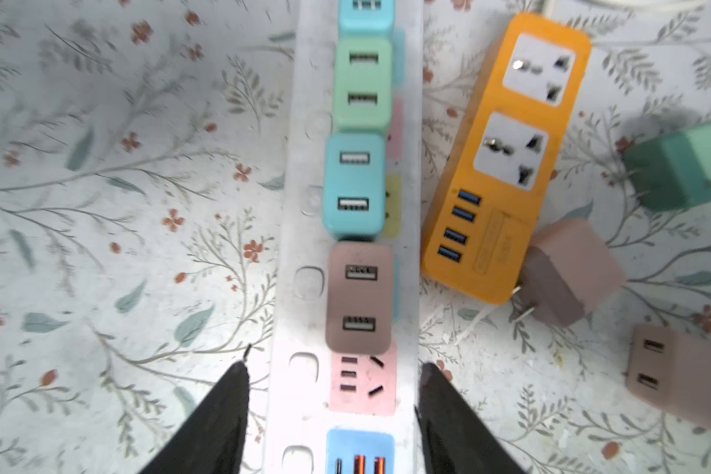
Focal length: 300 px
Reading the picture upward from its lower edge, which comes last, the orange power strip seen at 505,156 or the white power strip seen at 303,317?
the orange power strip
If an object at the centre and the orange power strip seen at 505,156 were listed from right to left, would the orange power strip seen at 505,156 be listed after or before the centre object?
before
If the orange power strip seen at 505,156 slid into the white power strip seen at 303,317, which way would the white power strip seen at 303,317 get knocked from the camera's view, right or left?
left
